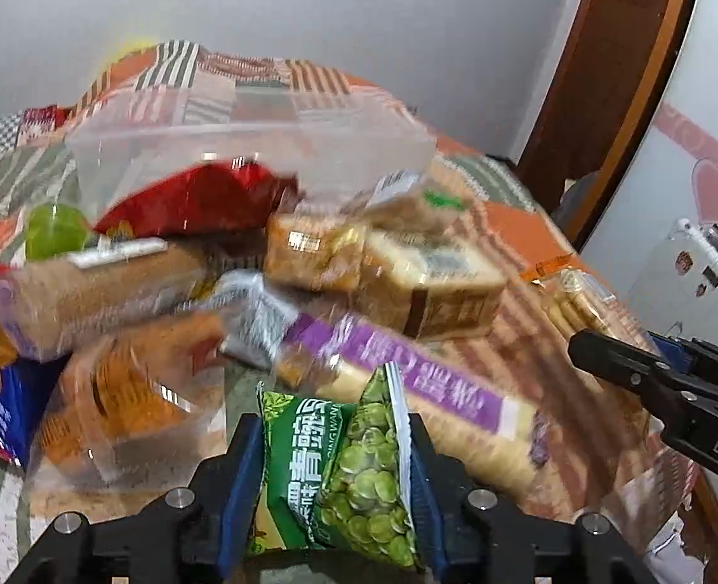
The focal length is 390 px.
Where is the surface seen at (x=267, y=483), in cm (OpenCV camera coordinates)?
(-2.5, 5.3, 9.7)

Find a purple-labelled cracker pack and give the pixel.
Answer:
(416, 392)

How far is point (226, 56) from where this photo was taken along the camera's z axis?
68.2cm

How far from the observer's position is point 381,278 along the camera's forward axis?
0.185m

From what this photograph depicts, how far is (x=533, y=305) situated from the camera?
0.839 ft

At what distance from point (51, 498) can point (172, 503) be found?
0.283 feet

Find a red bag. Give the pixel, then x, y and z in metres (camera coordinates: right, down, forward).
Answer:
(200,201), at (-0.076, -0.045, 0.176)

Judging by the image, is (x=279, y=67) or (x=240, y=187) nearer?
(x=240, y=187)

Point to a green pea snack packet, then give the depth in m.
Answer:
[346,475], 0.092 m

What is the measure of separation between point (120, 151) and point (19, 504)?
8.14 inches

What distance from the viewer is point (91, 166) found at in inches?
7.91

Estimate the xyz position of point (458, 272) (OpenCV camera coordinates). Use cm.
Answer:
(5.1, -1.1, 19.7)

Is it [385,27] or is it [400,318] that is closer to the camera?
[400,318]

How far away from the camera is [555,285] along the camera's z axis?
0.618 ft

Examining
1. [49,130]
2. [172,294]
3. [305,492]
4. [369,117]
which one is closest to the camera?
[305,492]

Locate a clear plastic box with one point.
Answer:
(244, 150)

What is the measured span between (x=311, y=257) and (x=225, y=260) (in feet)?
0.190

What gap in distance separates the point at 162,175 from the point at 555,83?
2.340 m

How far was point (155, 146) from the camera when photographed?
209 mm

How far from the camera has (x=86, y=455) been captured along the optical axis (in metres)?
0.101

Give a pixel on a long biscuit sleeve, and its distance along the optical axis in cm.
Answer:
(105, 290), 13.0 cm

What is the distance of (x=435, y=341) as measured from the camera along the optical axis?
0.654 ft
